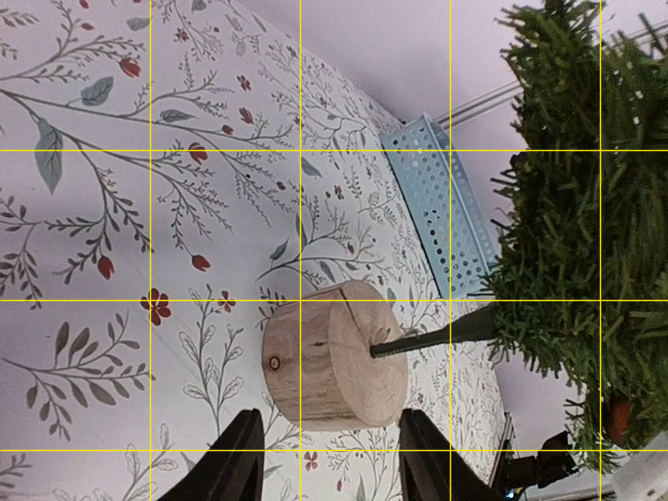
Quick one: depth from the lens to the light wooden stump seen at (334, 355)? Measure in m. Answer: 0.177 m, roughly.
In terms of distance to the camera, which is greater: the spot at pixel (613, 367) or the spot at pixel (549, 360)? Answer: The spot at pixel (549, 360) is more distant.
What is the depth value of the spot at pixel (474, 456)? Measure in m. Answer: Close to 0.441 m.
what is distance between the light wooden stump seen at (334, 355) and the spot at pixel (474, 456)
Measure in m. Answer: 0.428 m or so.
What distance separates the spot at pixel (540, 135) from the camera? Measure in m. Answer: It's about 0.116 m away.
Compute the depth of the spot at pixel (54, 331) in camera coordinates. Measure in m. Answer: Depth: 0.110 m.
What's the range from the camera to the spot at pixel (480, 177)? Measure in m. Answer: Approximately 0.798 m.
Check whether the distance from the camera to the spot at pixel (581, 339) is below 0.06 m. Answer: Nope
